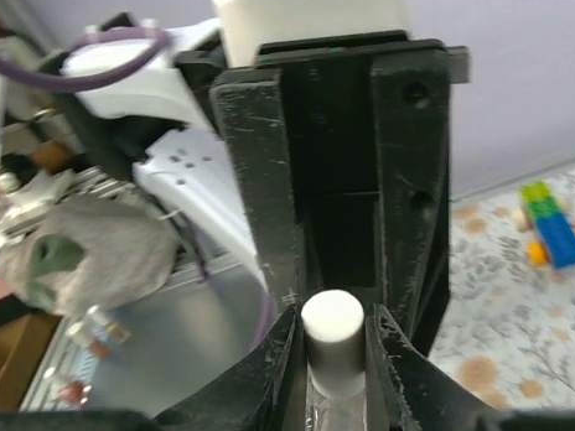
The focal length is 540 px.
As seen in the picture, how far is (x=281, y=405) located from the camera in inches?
2.99

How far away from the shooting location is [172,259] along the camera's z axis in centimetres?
91.6

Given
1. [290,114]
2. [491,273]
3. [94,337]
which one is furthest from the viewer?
[94,337]

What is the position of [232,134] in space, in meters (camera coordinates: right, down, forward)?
(-0.016, -0.024, 0.166)

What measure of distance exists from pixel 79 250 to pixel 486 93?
62.7 cm

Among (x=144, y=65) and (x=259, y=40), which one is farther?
(x=144, y=65)

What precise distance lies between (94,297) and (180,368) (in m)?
0.201

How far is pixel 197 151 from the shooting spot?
1.675ft

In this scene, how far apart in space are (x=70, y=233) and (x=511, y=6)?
67.7cm

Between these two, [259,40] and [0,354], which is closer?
[259,40]

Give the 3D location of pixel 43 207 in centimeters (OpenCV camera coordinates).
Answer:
(-57.2, -1.7, 132.5)

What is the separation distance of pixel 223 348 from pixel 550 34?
58.5 centimetres

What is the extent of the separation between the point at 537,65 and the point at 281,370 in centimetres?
71.4

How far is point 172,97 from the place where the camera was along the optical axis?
0.360 meters

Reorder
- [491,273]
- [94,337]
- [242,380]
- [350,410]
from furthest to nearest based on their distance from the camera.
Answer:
1. [94,337]
2. [491,273]
3. [350,410]
4. [242,380]

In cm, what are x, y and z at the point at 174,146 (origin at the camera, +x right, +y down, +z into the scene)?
(-10.2, -6.2, 50.8)

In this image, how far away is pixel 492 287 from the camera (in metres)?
0.585

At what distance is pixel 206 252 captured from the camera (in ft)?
2.884

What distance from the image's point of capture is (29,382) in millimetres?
2089

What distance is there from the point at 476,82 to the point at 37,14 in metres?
0.552

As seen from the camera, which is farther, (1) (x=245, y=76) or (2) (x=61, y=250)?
(2) (x=61, y=250)

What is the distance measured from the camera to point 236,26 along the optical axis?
0.581 ft

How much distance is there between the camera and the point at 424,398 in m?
0.077
